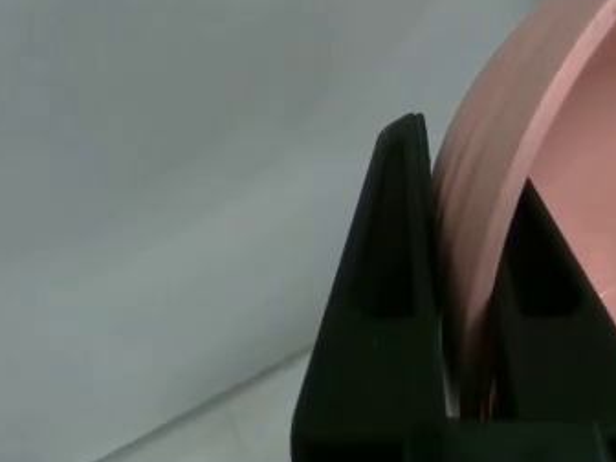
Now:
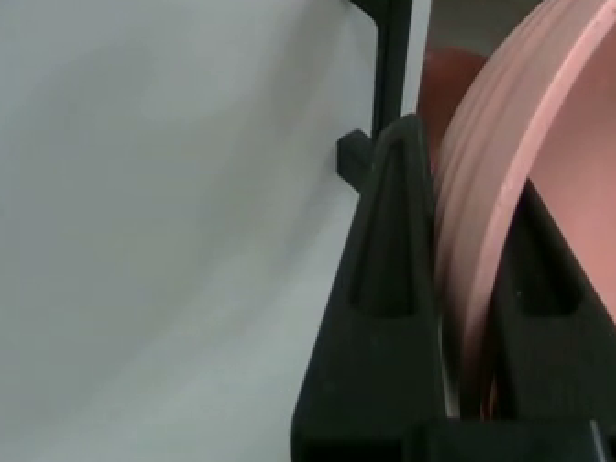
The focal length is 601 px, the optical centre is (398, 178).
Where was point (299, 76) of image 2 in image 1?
out of view
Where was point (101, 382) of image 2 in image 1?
[221, 53]
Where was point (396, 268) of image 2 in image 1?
on the gripper
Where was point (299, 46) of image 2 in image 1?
out of view
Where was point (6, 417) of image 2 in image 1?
[133, 52]
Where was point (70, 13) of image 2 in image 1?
out of view
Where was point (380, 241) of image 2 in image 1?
on the gripper
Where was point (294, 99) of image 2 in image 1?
out of view
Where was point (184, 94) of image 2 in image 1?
out of view
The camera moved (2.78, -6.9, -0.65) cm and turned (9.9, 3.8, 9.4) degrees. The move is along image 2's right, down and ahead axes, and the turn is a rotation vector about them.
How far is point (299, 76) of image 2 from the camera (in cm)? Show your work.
Match in image 1: out of view, so can't triangulate
Depth by eye ~ 19.7 cm
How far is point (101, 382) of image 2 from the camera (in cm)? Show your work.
Match in image 1: (221, 53)
Lens distortion: small
With the camera's turn undone = (221, 53) rotated by (-9.9, -3.8, -9.4) degrees = (170, 190)
Shift in y = 190 - 382 = -192 px
Pixels from centre = 190 - 178 = 12 px
Depth = (focal length * move down - pixels from centre * move ahead) / shift = (601 * (-6.9) - 12 * (-0.65)) / (-192) = (-4146.9 - (-7.8)) / (-192) = -4139.1 / (-192) = 21.6 cm
